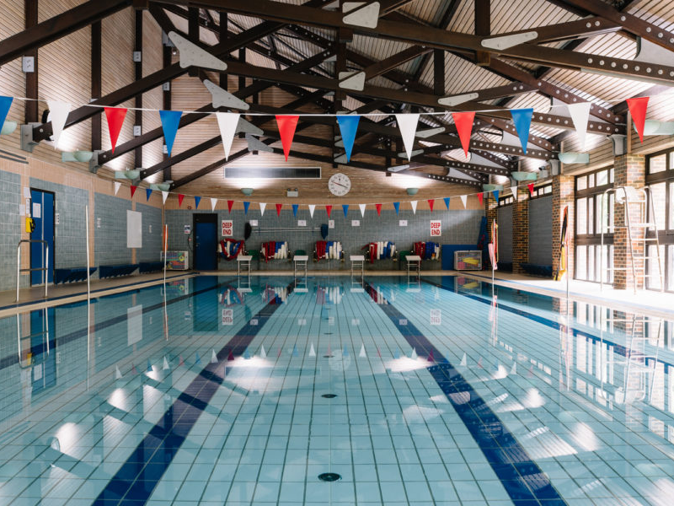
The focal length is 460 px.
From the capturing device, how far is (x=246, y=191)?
14.1 m

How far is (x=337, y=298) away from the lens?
7560mm

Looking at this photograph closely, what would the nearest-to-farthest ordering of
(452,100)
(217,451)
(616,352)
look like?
(217,451), (616,352), (452,100)

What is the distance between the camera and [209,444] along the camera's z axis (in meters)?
2.04

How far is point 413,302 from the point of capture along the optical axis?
6.99m

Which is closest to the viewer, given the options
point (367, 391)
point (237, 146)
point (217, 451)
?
point (217, 451)

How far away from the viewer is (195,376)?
10.1 ft

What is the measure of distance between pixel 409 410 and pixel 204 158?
13057 millimetres

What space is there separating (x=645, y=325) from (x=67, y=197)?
9.77 meters

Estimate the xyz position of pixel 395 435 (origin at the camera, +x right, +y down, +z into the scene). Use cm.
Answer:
(28, 86, 215)

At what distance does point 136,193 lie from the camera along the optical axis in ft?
40.2

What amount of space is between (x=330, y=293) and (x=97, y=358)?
499 centimetres

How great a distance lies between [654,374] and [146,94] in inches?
487

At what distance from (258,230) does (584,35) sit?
10.8 m

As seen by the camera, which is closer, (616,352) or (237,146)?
(616,352)

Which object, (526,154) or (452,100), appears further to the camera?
(526,154)

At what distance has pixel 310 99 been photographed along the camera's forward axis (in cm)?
1237

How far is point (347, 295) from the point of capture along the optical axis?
26.1ft

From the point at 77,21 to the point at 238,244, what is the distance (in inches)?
338

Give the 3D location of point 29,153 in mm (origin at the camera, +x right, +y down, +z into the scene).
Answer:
(-5341, -1736, 7834)

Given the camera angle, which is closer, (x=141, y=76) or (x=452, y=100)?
(x=452, y=100)

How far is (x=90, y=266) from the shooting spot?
9795mm

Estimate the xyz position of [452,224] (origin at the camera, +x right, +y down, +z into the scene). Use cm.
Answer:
(370, -90, 1461)
